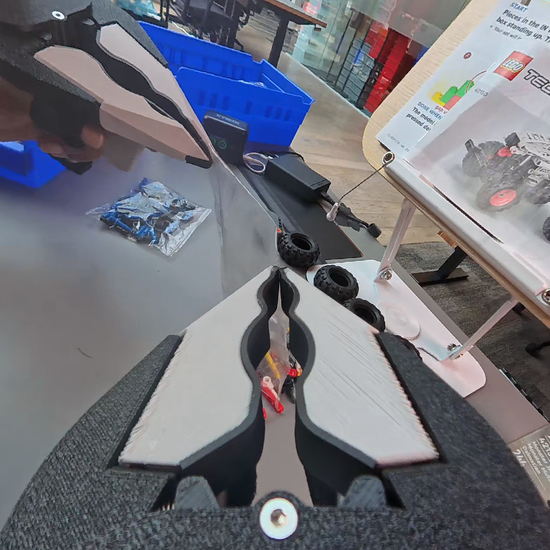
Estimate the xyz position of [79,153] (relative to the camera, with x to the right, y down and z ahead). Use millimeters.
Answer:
(-140, -85, 253)

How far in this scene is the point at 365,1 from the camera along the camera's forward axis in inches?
184.12

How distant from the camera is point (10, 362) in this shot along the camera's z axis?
23.8cm

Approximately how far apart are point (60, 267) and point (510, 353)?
205.2cm

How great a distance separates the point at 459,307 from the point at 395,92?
5.930 feet

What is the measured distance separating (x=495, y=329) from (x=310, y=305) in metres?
2.163

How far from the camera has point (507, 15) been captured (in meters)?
0.321

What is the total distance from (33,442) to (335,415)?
227 millimetres

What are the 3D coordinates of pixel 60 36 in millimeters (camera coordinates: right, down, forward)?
(-126, -138, 214)

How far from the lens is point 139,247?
1.217ft

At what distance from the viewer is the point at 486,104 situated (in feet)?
0.992

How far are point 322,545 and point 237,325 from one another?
0.201 ft

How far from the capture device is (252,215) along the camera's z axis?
17.2 cm

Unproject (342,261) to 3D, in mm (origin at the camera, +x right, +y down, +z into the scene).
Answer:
(101, -16, 492)

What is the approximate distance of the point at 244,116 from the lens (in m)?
0.652

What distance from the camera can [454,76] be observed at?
33.8cm

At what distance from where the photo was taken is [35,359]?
0.245 m
